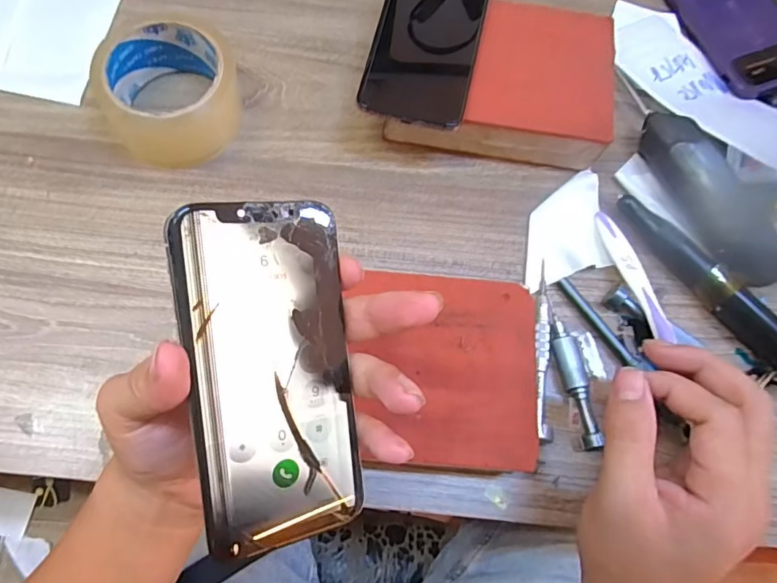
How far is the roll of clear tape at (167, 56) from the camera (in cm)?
37.9
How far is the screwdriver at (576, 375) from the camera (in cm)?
34.2
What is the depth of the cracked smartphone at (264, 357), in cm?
21.0
